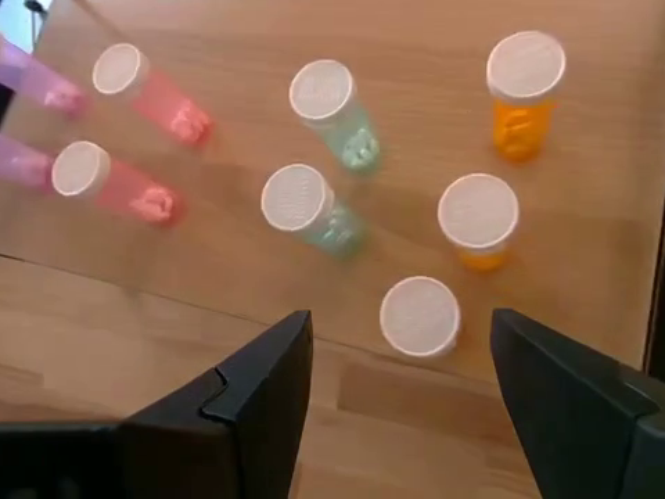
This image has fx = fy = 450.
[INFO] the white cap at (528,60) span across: 2.6 centimeters
